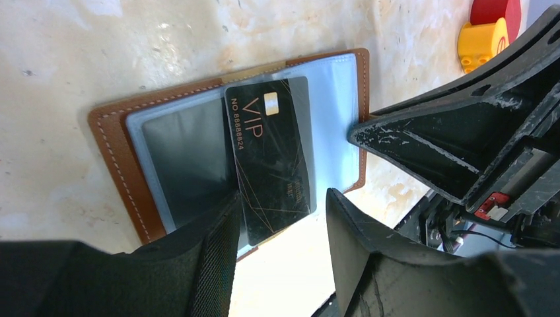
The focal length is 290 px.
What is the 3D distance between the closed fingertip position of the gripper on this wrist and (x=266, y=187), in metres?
0.01

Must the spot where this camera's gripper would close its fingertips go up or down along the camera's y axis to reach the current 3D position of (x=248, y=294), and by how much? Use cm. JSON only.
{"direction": "down", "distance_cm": 6.9}

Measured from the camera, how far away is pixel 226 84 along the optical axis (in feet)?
0.45

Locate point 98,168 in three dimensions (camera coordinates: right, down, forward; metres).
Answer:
(-0.075, 0.004, 0.115)

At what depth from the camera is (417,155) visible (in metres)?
0.18

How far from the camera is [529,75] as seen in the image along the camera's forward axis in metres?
0.12

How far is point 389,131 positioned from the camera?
0.18 metres

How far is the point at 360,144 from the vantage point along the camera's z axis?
19.5cm

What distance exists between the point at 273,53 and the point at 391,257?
0.415ft

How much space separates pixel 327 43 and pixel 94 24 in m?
0.13

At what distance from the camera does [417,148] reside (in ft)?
0.58

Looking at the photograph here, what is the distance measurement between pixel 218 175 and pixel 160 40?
6.6 cm

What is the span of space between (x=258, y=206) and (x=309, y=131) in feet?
0.17

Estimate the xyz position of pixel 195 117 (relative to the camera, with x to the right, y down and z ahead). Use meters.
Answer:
(-0.041, -0.019, 0.129)

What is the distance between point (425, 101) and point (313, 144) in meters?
0.07

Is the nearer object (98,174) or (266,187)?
(98,174)

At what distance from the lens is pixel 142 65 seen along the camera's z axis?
0.12 meters

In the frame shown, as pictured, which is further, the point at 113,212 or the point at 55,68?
the point at 113,212

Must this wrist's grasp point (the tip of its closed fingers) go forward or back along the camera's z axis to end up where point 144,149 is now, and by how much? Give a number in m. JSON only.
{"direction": "back", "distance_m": 0.029}

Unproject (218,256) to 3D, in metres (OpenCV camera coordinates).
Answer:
(-0.022, 0.032, 0.093)

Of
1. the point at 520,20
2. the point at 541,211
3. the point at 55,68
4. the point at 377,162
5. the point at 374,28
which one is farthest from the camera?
the point at 520,20

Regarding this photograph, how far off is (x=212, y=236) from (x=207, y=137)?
2.35 inches

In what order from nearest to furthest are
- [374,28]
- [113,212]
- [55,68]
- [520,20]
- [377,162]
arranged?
[55,68]
[113,212]
[374,28]
[377,162]
[520,20]

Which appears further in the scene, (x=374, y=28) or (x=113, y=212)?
(x=374, y=28)

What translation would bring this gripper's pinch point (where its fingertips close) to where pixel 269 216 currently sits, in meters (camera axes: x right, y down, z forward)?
(-0.009, 0.013, 0.013)

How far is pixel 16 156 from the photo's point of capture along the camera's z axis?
9.8 centimetres

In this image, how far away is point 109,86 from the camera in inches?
4.37
